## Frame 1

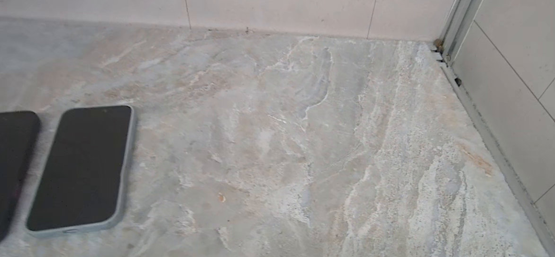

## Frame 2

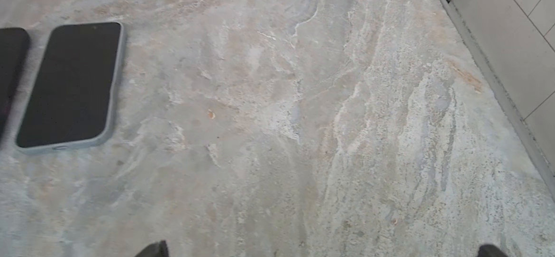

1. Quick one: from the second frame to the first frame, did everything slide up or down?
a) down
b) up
a) down
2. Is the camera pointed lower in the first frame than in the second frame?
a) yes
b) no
b) no
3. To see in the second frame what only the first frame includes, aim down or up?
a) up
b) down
a) up
